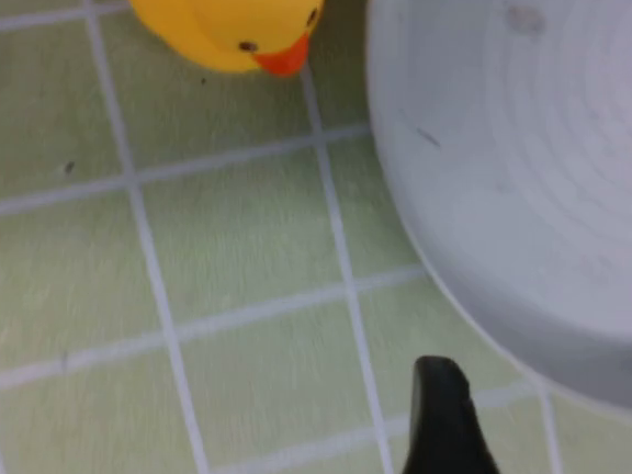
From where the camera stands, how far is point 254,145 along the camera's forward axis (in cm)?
17.4

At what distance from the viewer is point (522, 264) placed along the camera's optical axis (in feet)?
0.62

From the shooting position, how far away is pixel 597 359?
7.74 inches

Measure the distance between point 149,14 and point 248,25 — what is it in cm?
2.6

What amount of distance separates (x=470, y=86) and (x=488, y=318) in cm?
6.6

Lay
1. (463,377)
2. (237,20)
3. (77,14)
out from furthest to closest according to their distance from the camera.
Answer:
(77,14)
(237,20)
(463,377)

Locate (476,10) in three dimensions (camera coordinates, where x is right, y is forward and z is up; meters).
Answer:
(0.044, 0.183, 0.062)

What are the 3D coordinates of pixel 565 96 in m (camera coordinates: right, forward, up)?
(0.070, 0.189, 0.040)

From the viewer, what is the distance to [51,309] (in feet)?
0.55

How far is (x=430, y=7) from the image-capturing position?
0.18 m

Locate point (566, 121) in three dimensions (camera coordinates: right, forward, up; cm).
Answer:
(7.1, 19.0, 3.3)

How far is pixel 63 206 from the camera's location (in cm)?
16.6

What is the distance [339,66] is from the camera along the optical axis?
176 mm

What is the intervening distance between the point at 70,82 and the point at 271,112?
50 millimetres

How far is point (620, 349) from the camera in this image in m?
0.20

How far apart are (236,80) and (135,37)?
0.03 metres

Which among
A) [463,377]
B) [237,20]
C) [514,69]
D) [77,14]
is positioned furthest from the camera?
[514,69]

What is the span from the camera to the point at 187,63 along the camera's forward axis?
0.17 meters

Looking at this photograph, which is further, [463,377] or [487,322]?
[487,322]

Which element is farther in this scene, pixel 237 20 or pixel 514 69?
pixel 514 69

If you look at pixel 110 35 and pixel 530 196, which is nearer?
pixel 110 35

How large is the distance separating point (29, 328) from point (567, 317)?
147 mm

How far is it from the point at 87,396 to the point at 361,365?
73mm
